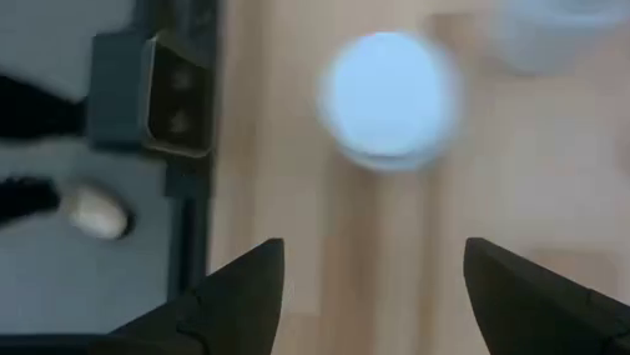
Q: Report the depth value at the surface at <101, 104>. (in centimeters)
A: 14.7
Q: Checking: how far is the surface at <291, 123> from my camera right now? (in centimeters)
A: 18.8
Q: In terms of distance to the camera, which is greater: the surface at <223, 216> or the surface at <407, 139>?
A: surface at <223, 216>
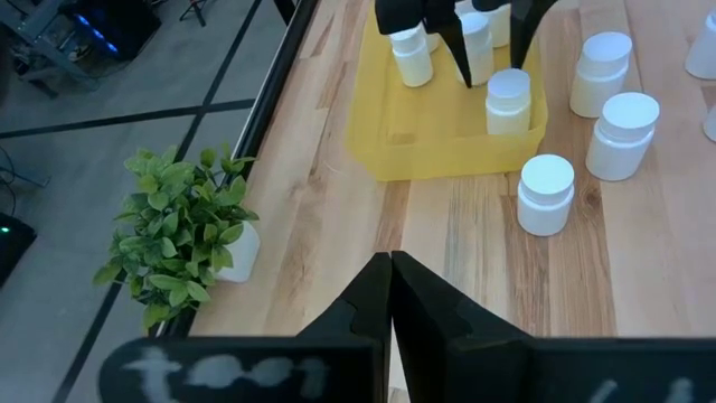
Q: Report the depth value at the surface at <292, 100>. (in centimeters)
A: 53.4
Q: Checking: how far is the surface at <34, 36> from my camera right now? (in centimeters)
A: 218.4
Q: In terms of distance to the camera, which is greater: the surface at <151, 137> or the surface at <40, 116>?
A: surface at <40, 116>
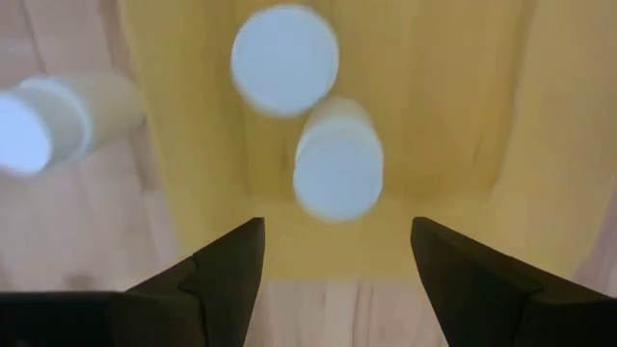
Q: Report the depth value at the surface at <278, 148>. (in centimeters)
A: 19.8
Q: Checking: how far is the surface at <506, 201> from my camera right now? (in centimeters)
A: 19.8
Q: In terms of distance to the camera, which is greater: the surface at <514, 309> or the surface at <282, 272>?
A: surface at <282, 272>
